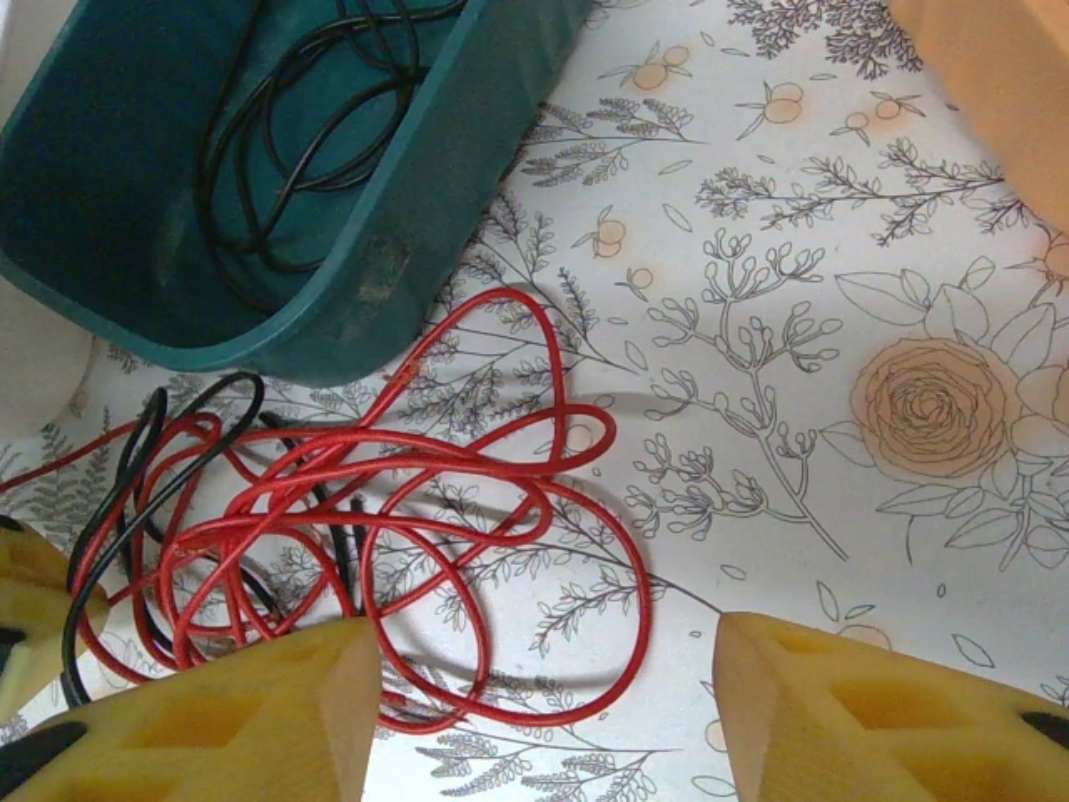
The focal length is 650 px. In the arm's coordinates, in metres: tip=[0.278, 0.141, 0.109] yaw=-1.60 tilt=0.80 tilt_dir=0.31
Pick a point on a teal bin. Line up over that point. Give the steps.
Teal bin: at (102, 241)
Spot straight below the gripper: (656, 628)
Offset right in the picture ≈ -0.195 m
Offset up in the picture ≈ 0.140 m
Picture right, in the arm's axes = (cos(yaw), sin(yaw)) = (cos(-1.60), sin(-1.60)) = (-0.029, -1.000)
Picture up, in the arm's axes = (-sin(yaw), cos(yaw)) = (1.000, -0.029)
Move = offset right · picture right + offset up · picture up = -0.195 · (-0.029, -1.000) + 0.140 · (1.000, -0.029) = (0.146, 0.191) m
Target = tip + move = (0.278, 0.141) + (0.146, 0.191) = (0.424, 0.332) m
Length of the move = √(0.146² + 0.191²) = 0.240 m
Already lined up (within 0.02 m)? 0.240 ≥ 0.02, so no
